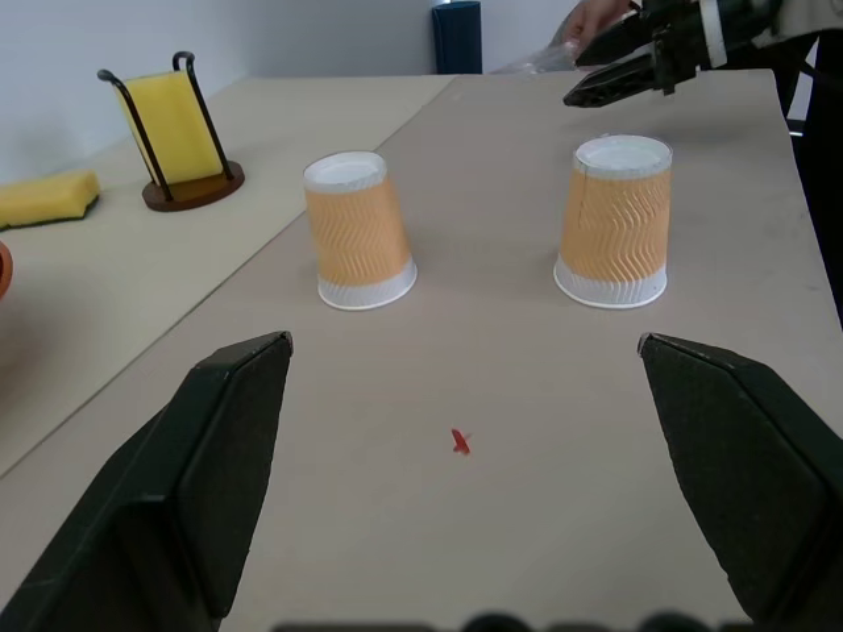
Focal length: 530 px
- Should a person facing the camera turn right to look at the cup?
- no
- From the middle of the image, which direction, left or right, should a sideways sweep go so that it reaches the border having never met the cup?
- left
